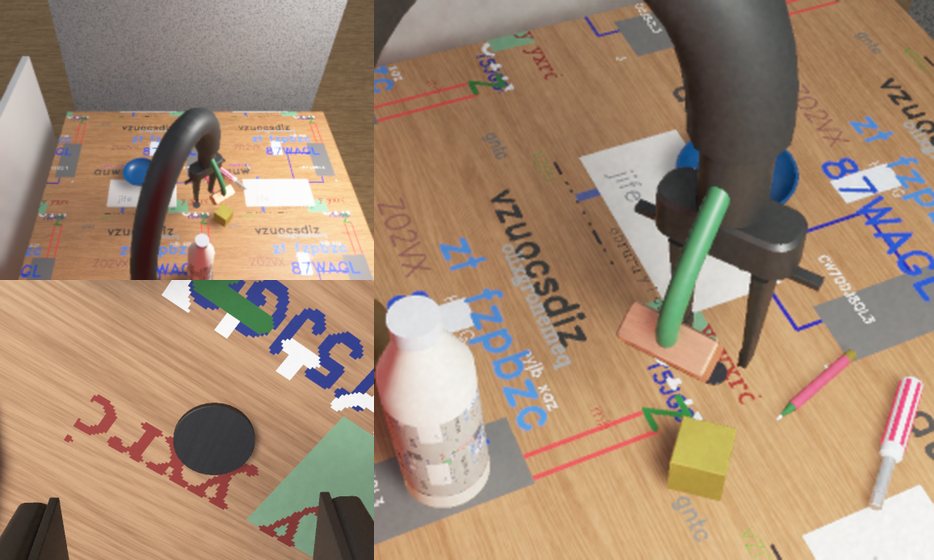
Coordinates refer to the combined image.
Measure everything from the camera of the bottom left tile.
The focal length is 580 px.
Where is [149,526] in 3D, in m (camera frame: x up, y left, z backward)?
(-0.032, 0.011, -0.172)

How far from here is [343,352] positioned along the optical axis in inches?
5.66

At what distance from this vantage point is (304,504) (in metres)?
0.167

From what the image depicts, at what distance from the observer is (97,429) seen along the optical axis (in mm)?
156

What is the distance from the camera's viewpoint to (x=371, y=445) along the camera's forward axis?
15.7cm

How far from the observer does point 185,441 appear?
15.5 centimetres

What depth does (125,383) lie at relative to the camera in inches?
5.87

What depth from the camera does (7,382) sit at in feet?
0.491

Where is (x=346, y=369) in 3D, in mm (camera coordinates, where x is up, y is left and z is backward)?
(13, -40, -146)

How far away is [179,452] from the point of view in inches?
6.17
